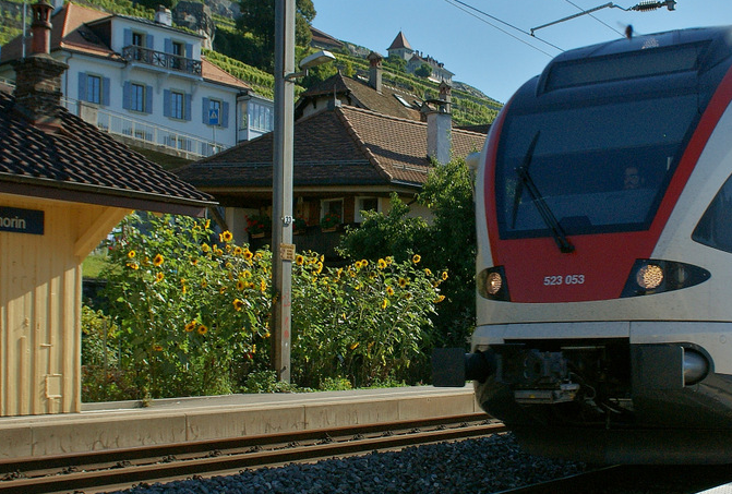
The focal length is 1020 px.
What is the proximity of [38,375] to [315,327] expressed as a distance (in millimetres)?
5252

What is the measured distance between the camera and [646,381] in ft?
22.3

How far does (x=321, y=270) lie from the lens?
1735 centimetres

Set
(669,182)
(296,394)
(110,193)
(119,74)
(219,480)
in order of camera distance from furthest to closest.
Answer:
(119,74) → (296,394) → (110,193) → (219,480) → (669,182)

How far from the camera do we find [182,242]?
576 inches

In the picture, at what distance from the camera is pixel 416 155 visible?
3370cm

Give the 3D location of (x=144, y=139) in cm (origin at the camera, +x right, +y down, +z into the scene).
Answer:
(-1167, -576, 5562)

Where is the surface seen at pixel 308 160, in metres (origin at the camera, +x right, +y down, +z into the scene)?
(-1.81, -2.74, 32.63)

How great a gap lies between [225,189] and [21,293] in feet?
71.2

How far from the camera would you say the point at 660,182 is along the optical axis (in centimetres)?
703

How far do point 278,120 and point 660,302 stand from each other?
9815 mm

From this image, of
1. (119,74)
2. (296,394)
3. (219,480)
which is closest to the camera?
(219,480)

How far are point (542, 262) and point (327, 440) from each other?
4.73 metres

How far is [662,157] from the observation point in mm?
7099

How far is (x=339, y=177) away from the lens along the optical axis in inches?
1206

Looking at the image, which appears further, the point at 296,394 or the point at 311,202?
the point at 311,202

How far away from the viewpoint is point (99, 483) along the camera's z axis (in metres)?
8.48

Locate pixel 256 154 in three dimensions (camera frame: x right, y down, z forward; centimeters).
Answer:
(-371, -320, 3557)

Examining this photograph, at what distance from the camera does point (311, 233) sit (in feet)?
105

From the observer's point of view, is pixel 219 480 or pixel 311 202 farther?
pixel 311 202

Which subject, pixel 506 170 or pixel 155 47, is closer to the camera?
pixel 506 170

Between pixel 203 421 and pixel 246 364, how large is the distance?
4.56 metres

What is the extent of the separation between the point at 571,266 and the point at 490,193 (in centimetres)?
109
